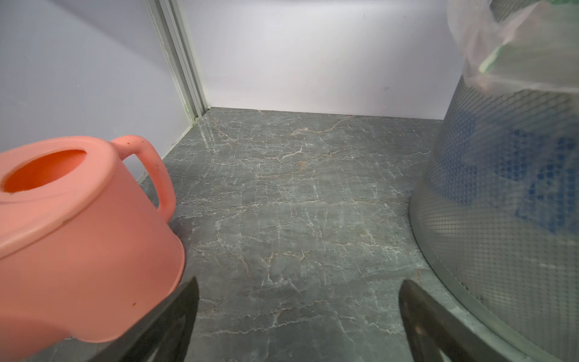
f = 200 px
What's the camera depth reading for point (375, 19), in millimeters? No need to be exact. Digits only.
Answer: 329
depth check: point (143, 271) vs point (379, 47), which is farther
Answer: point (379, 47)
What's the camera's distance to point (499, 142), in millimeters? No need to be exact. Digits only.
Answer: 122
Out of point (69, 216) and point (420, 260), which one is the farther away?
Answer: point (420, 260)
